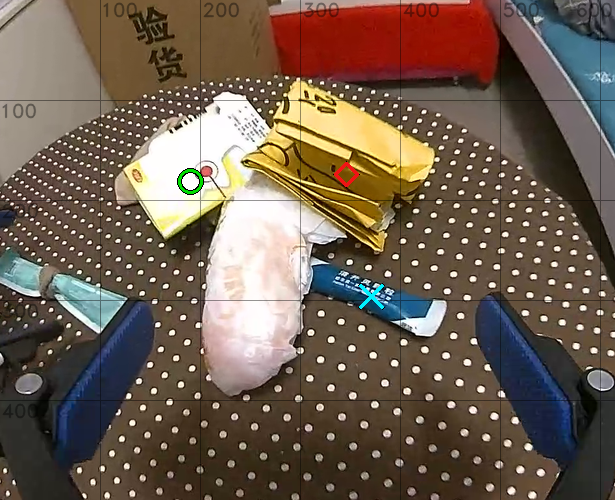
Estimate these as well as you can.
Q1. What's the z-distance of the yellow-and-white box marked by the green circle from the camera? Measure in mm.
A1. From the viewpoint of this photo, the yellow-and-white box marked by the green circle is 227 mm away.

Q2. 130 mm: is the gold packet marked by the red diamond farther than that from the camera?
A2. Yes.

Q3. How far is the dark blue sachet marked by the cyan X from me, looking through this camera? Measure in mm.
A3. Relative to the camera, the dark blue sachet marked by the cyan X sits at a depth of 202 mm.

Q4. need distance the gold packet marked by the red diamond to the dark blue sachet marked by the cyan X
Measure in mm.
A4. The gold packet marked by the red diamond and the dark blue sachet marked by the cyan X are 64 mm apart.

